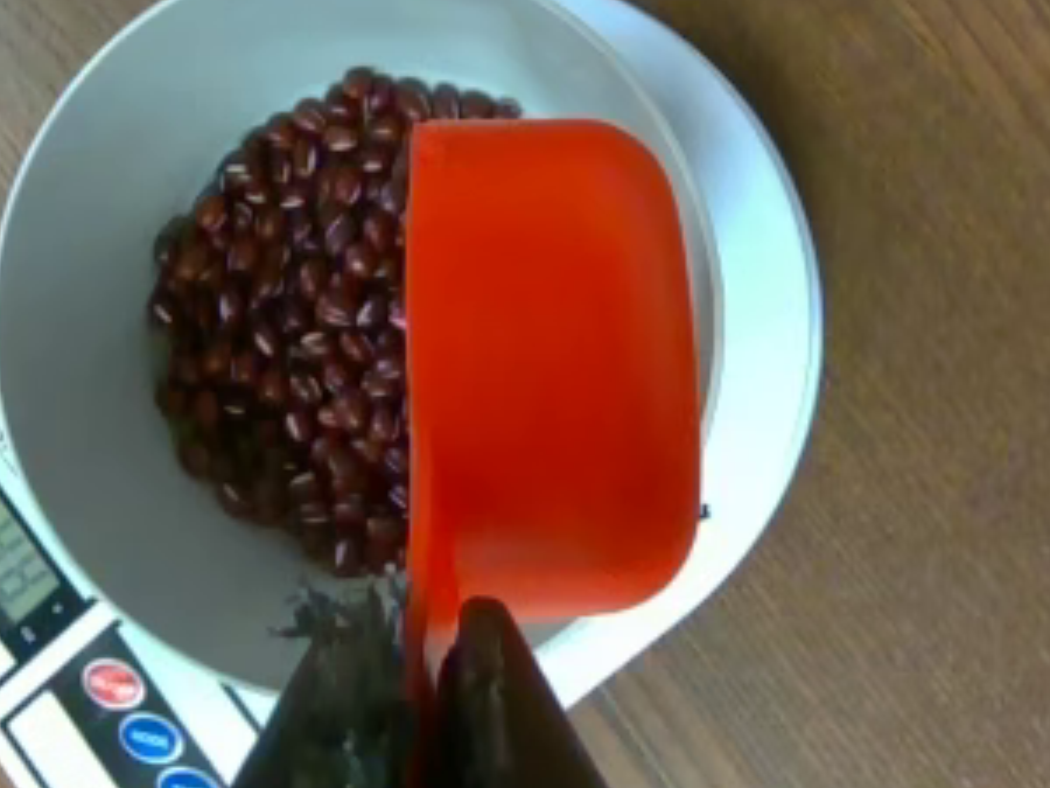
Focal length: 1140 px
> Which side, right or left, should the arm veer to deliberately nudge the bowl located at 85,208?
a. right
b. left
b
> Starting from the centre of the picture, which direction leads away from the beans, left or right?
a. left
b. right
b
